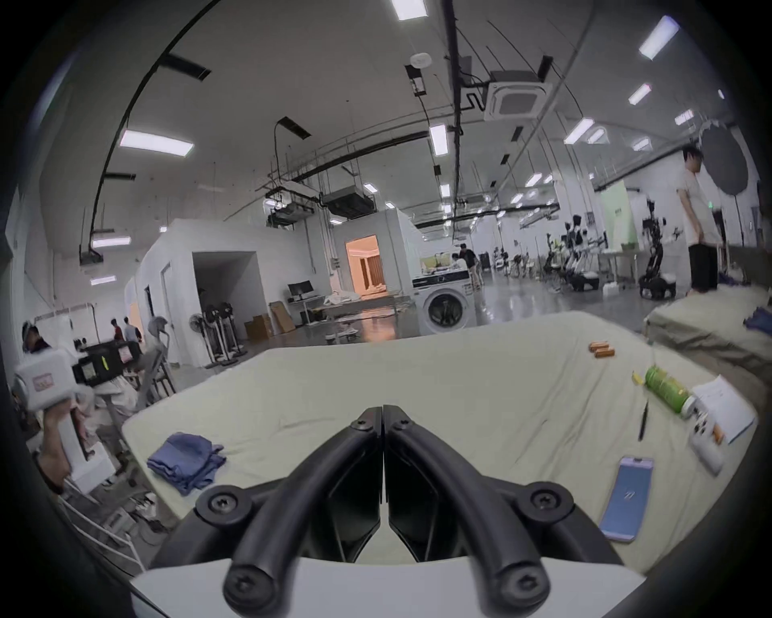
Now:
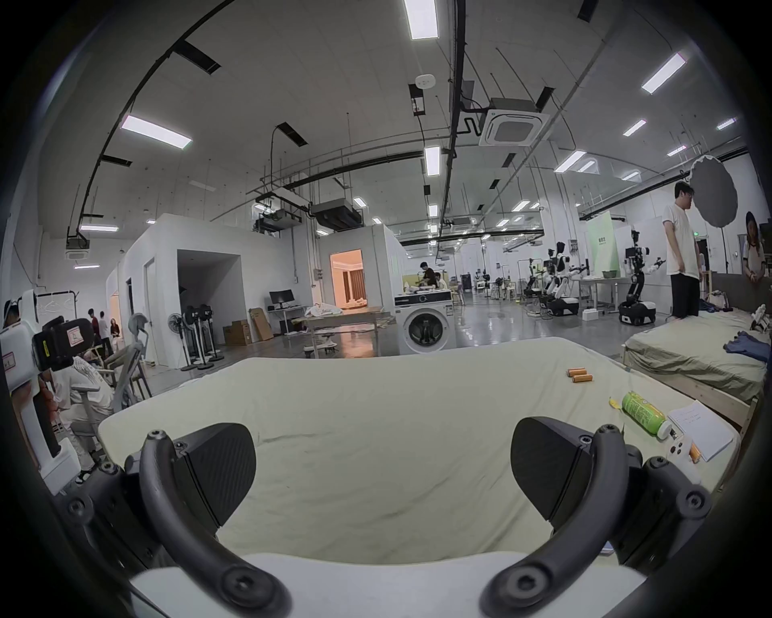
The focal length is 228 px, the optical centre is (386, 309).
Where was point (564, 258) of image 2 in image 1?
[582, 231]
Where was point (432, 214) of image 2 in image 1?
[445, 194]
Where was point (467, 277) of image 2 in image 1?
[485, 256]
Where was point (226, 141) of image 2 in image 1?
[229, 141]
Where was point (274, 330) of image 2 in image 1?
[295, 322]
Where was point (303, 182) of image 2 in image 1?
[311, 173]
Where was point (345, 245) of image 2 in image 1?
[359, 232]
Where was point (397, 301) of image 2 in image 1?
[415, 283]
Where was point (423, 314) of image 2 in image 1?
[442, 295]
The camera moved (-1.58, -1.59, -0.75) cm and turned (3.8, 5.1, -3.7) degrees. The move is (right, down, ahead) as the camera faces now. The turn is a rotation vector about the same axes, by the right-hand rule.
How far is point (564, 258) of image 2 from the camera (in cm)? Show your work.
Same point in image 1: (582, 231)
Lens distortion: too large to triangulate
Depth by eye ≈ 376.0 cm
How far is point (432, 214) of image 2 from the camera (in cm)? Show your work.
Same point in image 1: (445, 194)
Lens distortion: too large to triangulate
Depth by eye ≈ 785.8 cm
